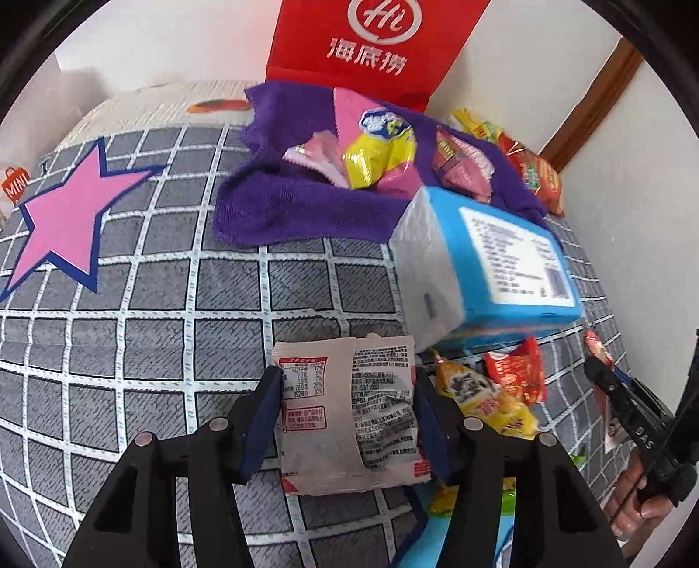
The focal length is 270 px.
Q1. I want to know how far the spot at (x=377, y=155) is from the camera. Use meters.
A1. The camera is 0.17 m from the spot at (x=377, y=155).

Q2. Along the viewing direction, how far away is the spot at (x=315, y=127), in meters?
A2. Close to 0.23 m.

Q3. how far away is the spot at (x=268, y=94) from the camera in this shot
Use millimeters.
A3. About 201 mm.

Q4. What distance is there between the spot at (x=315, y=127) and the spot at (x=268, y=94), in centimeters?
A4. They're about 6 cm apart.

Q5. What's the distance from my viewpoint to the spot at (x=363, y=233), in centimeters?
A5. It's roughly 18 cm from the lens.

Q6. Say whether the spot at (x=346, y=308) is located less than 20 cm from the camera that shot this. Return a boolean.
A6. True

